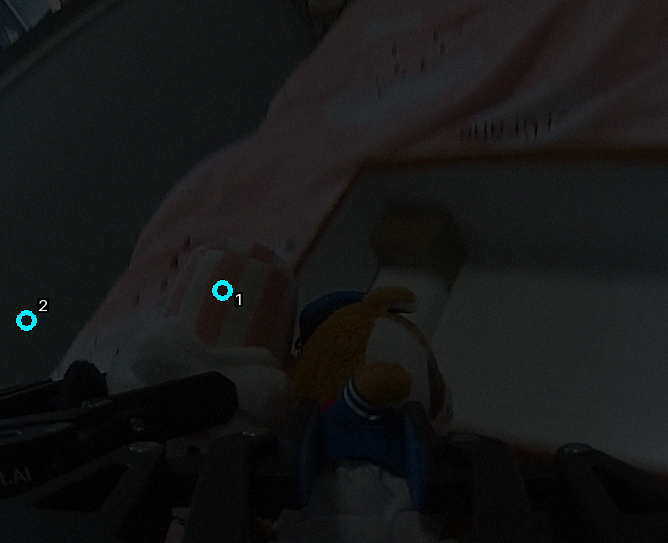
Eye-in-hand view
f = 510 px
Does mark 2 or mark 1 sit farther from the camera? Mark 2.
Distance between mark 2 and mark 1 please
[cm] About 137.5 centimeters.
